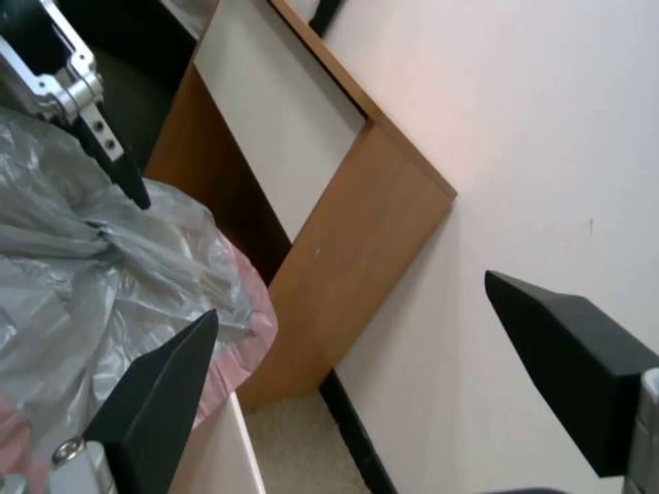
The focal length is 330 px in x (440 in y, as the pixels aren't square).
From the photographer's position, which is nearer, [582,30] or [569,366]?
[569,366]

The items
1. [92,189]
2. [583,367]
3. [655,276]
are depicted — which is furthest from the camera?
[655,276]

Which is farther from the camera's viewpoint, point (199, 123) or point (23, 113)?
point (199, 123)

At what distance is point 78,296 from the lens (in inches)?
7.69

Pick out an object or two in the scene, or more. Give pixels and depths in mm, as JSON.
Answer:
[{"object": "bag", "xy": [102, 275], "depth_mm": 209}]

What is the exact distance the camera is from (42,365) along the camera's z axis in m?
0.172

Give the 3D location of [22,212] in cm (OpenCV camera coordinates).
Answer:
(-17.4, -1.6, 18.6)

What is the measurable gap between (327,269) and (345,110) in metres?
0.173

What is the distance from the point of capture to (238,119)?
49.1cm

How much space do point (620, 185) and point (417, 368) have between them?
1.264ft

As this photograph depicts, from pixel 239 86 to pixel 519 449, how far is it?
2.005 feet

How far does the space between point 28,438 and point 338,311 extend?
0.448 metres

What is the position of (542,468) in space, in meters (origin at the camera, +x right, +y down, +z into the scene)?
(0.329, 0.255, 0.505)

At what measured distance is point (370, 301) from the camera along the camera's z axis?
0.639 meters

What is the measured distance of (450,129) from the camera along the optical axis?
63.5cm

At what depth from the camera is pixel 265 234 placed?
842mm

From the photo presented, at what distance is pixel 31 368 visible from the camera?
0.168 metres

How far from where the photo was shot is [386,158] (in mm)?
406
